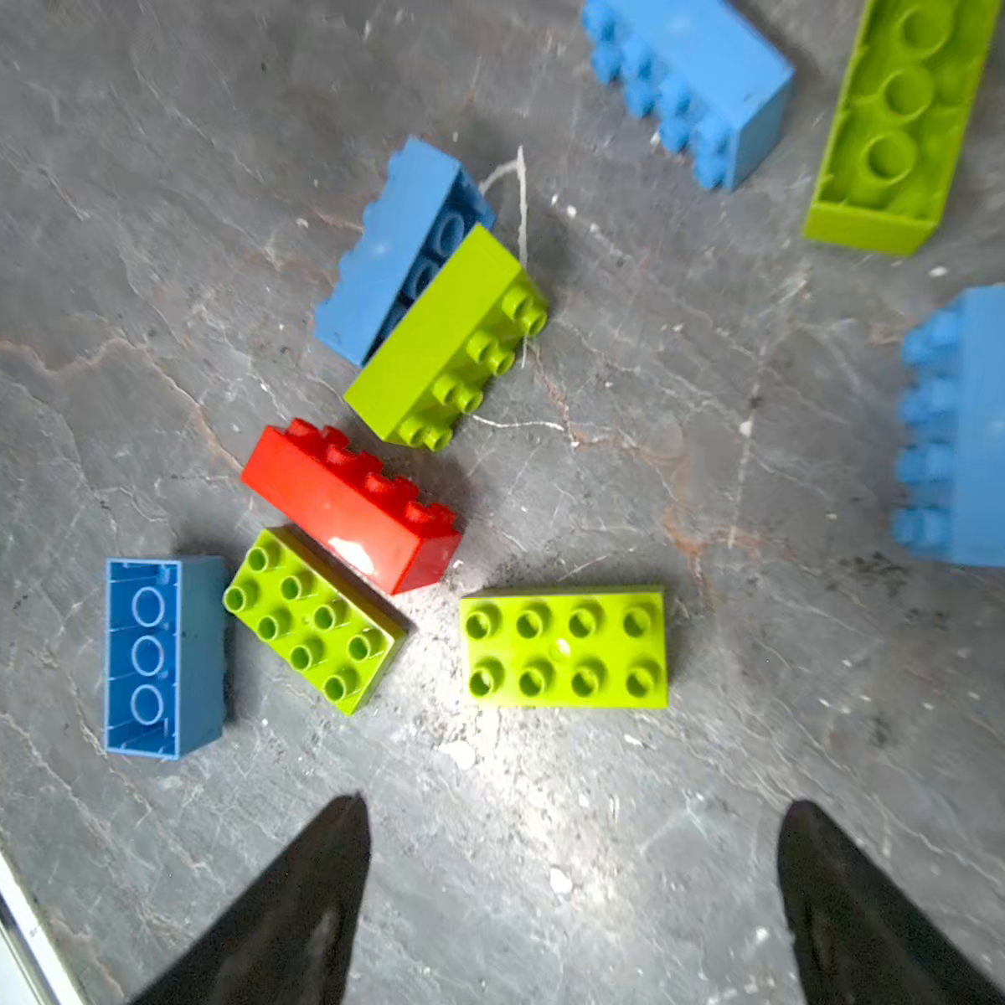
[request] Estimate the distance between the camera and the blue brick located at (428, 207). [m] Digits only.
[reply] 0.166
[request] How wide is the lime green brick located at (450, 347), for grasping purposes (m)? Digits only.
[reply] 0.032
[request] Guess the length of the lime green brick located at (450, 347). [m] Digits only.
[reply] 0.063
[request] Checking: how far is the lime green brick located at (450, 347) from my camera right now (m)? Digits only.
[reply] 0.165
[request] Estimate the camera's range to the blue lego located at (975, 406). [m] Digits only.
[reply] 0.137
